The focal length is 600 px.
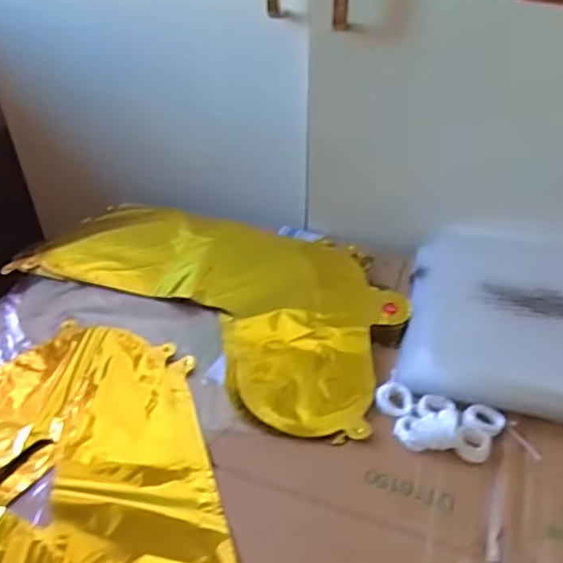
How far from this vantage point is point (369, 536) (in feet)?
1.34

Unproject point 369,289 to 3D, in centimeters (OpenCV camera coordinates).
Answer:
(8.5, 0.8, 59.9)

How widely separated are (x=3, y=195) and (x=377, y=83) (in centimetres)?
78.3

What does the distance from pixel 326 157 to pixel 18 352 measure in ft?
1.37

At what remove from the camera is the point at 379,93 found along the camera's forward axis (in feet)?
2.35

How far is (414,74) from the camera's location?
2.326ft

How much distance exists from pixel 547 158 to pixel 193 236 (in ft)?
1.34

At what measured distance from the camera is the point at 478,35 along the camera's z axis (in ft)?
2.24

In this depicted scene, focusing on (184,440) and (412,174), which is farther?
(412,174)

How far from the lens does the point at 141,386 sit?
19.89 inches

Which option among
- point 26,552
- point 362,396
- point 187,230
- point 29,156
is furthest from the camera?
point 29,156

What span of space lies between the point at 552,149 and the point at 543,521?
436 mm

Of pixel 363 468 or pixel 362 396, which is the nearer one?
pixel 363 468

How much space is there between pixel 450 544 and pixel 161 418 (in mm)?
235

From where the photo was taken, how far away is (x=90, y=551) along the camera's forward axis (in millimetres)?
399

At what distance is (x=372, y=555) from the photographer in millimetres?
398

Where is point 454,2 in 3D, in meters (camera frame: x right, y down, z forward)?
(0.184, -0.300, 0.674)

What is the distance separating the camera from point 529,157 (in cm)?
71.4

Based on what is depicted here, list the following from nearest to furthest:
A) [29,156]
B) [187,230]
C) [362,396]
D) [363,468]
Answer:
[363,468] → [362,396] → [187,230] → [29,156]

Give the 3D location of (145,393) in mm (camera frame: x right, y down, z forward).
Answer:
(-117, 96, 501)

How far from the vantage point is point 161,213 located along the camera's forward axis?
715 mm

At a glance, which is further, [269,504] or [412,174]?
[412,174]

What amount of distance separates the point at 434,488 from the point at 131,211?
46.8 centimetres
